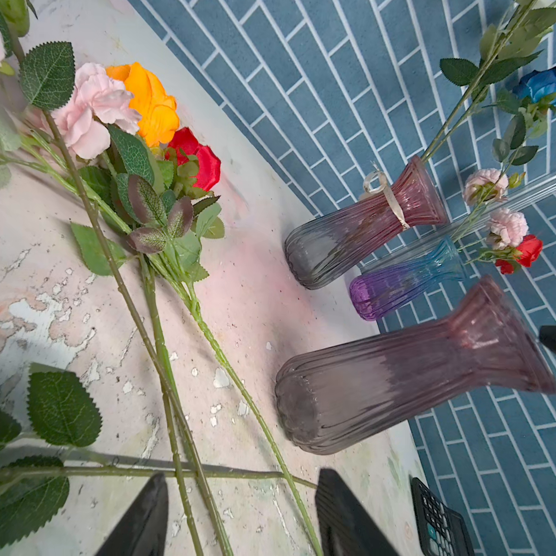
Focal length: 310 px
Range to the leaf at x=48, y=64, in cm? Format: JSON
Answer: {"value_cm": 18.9}
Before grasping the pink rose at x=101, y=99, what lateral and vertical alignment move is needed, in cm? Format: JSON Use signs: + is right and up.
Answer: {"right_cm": -9.2, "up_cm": 10.9}
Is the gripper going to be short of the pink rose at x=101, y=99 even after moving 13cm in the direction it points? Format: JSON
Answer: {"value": true}
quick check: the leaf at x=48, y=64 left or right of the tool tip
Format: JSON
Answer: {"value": "left"}
